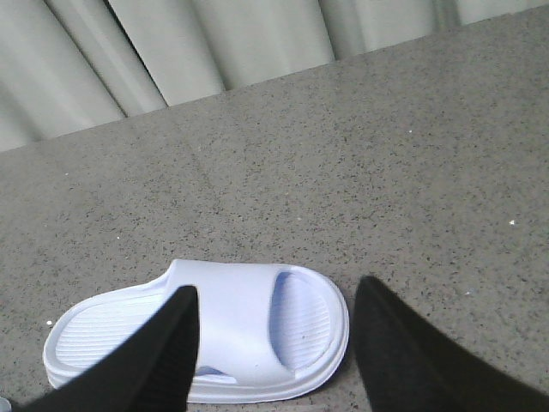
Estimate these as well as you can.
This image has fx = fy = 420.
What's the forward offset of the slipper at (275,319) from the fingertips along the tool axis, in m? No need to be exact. Roughly 0.14 m
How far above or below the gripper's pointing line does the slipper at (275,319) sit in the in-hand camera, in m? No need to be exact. 0.11 m down
